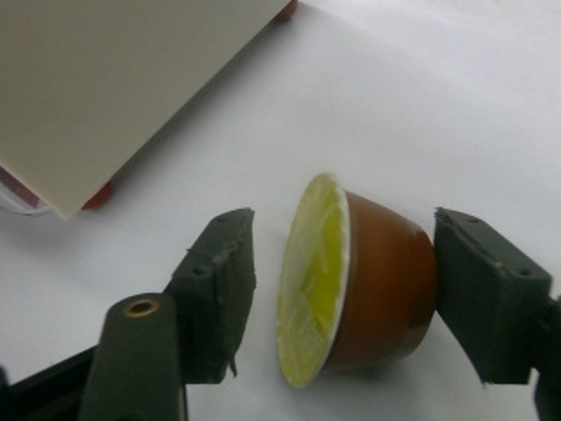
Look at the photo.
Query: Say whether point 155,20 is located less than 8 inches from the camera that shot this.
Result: yes
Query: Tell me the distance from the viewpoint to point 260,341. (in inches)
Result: Around 5 inches.
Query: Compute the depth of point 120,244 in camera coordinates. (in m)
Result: Around 0.14 metres.
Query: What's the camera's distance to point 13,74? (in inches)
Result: About 4 inches.
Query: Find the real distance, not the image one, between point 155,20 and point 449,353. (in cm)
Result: It's about 13 centimetres.
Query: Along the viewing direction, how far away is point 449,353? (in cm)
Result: Estimated at 11 centimetres.
